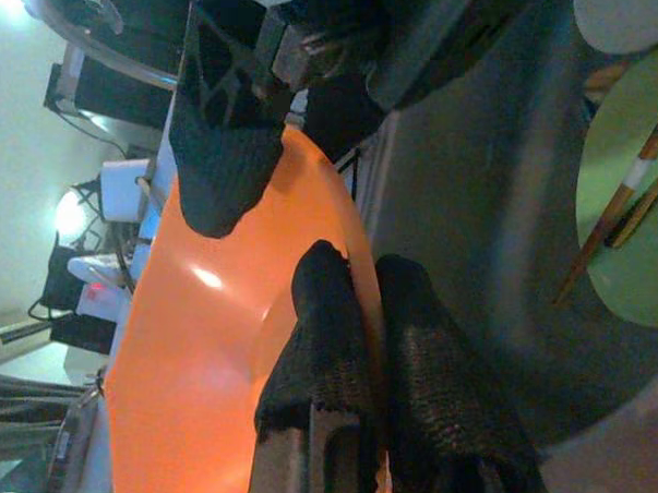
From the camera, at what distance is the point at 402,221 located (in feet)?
1.498

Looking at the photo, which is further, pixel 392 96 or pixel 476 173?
pixel 476 173

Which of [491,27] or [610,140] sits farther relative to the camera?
[610,140]

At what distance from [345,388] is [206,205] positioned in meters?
0.090

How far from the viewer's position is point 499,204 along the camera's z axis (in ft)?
1.532

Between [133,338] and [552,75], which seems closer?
[133,338]

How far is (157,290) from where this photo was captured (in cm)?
22.7

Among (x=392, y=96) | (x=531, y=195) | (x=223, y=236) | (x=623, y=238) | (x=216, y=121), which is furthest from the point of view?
(x=531, y=195)

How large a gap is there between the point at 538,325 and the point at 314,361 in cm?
38.1

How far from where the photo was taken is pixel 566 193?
1.351ft

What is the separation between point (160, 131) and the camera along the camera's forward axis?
55.1cm

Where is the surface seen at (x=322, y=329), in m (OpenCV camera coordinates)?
(-0.001, 0.013, 0.070)

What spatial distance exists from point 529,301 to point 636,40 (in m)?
0.228

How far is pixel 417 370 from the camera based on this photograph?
0.208 ft

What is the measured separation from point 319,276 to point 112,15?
308 mm

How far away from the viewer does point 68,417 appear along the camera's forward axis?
1.439 feet

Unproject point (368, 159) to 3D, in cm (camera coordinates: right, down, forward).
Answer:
(4.4, -9.8, 50.3)

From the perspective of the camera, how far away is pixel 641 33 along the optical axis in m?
0.337

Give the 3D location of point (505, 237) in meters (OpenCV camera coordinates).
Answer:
(0.182, -0.009, 0.452)

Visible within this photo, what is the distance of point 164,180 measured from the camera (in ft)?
1.539

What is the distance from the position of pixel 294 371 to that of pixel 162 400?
0.190 meters

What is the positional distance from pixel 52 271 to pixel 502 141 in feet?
1.738

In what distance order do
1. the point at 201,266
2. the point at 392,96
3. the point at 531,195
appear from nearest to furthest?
1. the point at 392,96
2. the point at 201,266
3. the point at 531,195
